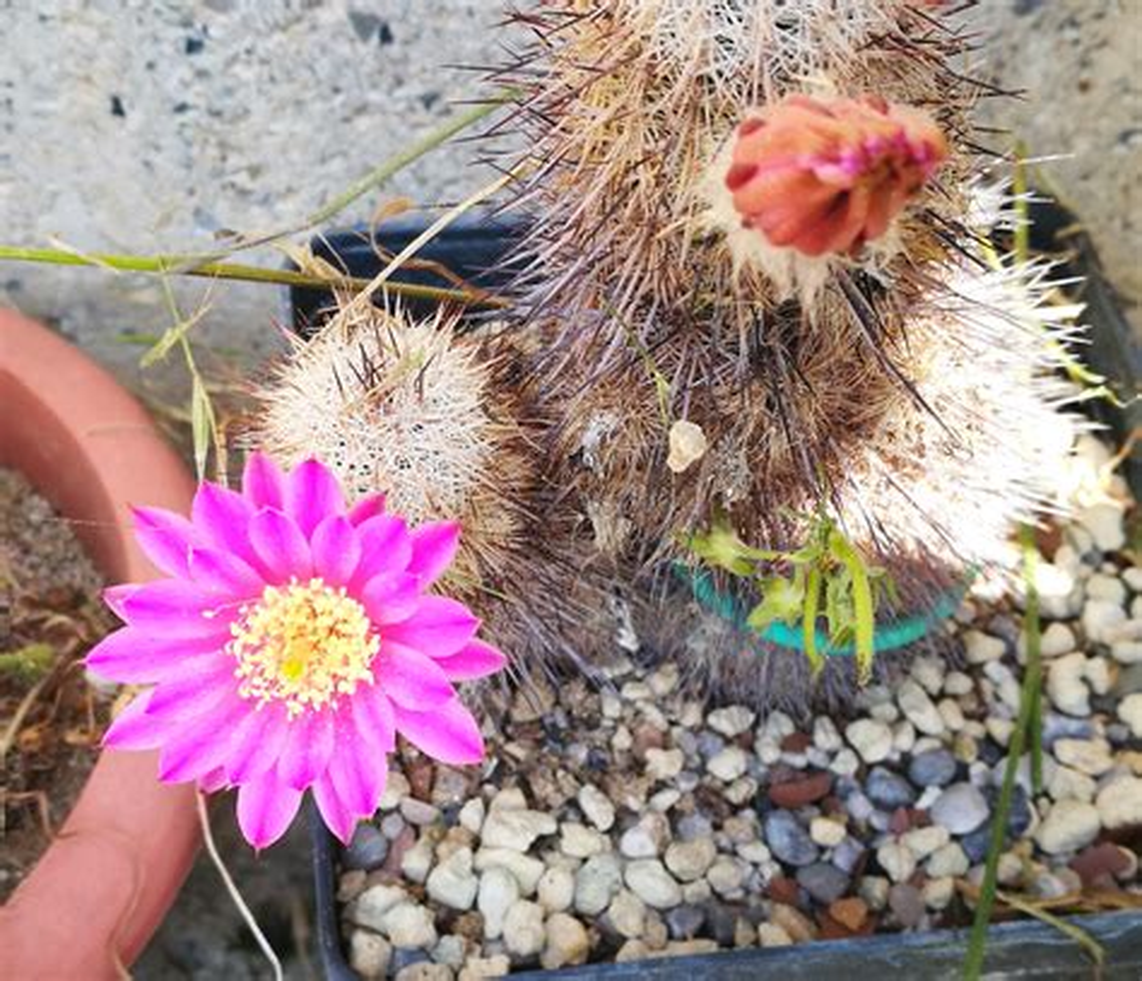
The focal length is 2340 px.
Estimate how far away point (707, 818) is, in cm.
55.5
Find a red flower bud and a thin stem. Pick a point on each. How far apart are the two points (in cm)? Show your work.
Red flower bud: pixel (829, 169), depth: about 34.2 cm
Thin stem: pixel (360, 184), depth: about 49.6 cm
Offset across the image: about 8.4 cm
Depth offset = 49.6 - 34.2 = 15.4 cm
Total distance = sqrt(offset across the image^2 + depth offset^2) = sqrt(8.4^2 + 15.4^2) = 17.5 cm
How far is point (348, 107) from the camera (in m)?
0.61
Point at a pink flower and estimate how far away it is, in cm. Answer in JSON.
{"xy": [290, 647], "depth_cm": 41.0}
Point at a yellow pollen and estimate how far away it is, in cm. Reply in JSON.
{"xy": [302, 647], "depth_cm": 41.0}
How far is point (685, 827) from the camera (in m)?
0.55
